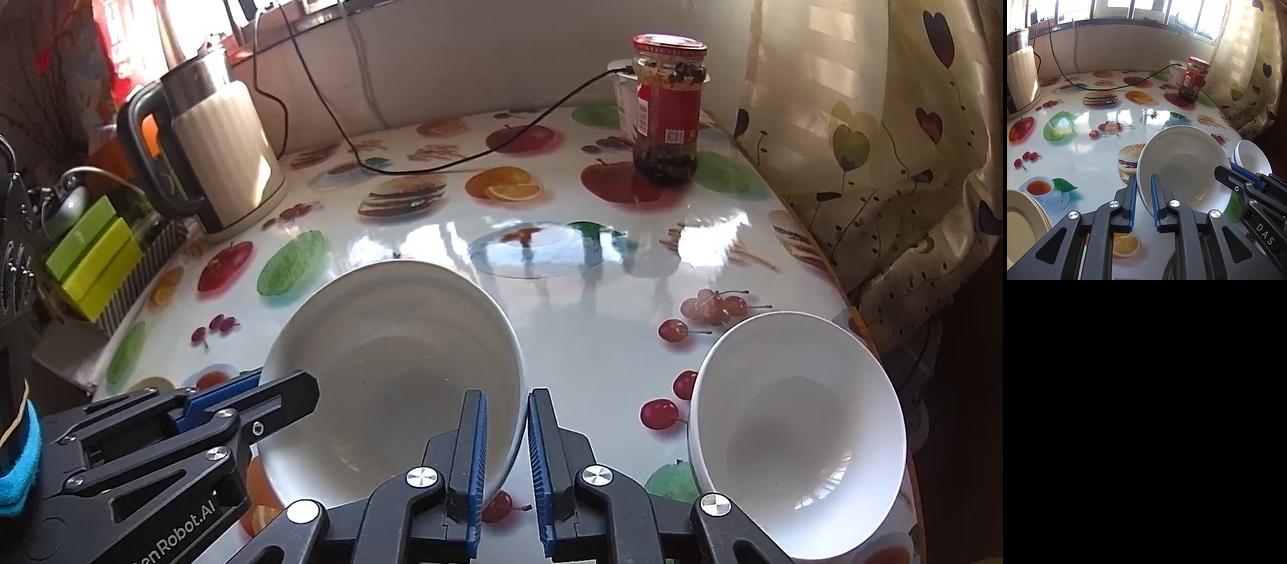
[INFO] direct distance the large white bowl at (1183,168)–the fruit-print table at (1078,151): 0.174 meters
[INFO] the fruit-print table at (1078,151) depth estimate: 0.209 meters
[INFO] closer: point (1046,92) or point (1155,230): point (1155,230)
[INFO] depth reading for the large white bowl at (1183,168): 0.157 meters
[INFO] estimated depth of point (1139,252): 0.124 meters
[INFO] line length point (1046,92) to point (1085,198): 0.369 meters
